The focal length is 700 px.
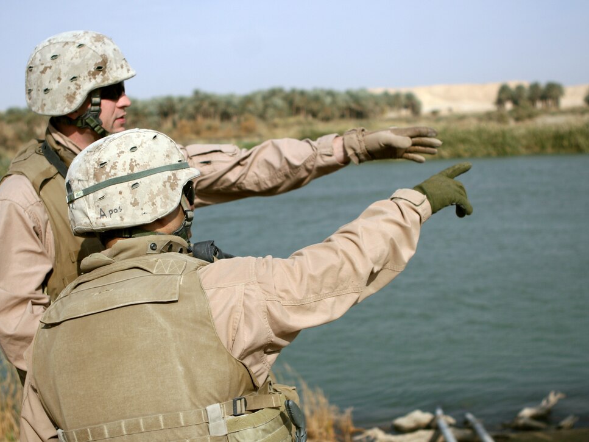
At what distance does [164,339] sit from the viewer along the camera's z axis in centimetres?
195

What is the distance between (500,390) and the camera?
8155 mm

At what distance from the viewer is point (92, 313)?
198 cm

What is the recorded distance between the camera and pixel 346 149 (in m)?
3.32

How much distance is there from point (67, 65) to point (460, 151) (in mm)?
31204

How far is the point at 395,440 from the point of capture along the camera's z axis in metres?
6.52

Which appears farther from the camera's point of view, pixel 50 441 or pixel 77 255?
pixel 77 255

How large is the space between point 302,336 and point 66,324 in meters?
8.50

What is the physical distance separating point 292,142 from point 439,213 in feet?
50.2

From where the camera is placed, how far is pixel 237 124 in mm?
49704

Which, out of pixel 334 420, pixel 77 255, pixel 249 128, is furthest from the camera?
pixel 249 128

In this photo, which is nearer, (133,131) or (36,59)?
(133,131)

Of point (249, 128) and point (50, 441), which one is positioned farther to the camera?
point (249, 128)

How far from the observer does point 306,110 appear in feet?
193

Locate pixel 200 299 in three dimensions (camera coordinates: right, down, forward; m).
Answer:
(-0.26, 0.22, 1.97)

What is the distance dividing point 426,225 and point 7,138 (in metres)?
42.5

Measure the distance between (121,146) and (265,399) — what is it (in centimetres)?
91

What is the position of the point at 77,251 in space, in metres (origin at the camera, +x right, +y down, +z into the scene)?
(-0.90, 0.13, 2.90)

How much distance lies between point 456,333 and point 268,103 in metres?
49.1

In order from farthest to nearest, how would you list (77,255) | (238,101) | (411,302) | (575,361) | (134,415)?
1. (238,101)
2. (411,302)
3. (575,361)
4. (77,255)
5. (134,415)

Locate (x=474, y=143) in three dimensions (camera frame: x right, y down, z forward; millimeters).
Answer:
(8528, -3671, 33123)

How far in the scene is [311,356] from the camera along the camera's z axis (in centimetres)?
957

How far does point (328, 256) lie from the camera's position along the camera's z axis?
2023 millimetres
